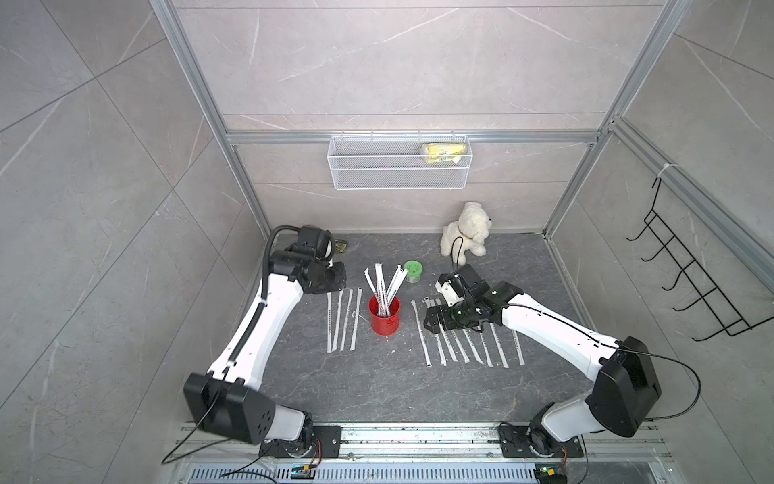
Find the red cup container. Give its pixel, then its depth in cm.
(385, 326), 88.7 cm
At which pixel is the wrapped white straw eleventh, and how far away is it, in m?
(341, 291), 1.039 m
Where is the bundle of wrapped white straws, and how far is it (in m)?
(383, 295), 0.896 m
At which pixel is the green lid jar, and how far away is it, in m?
(414, 269), 1.050 m
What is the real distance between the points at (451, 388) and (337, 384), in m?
0.329
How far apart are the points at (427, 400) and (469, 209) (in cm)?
62.5
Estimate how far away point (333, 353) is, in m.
0.905
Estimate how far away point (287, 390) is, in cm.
83.7
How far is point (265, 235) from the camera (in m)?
1.248
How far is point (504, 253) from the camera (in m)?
1.164
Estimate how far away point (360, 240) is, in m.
1.209
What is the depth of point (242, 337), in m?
0.437
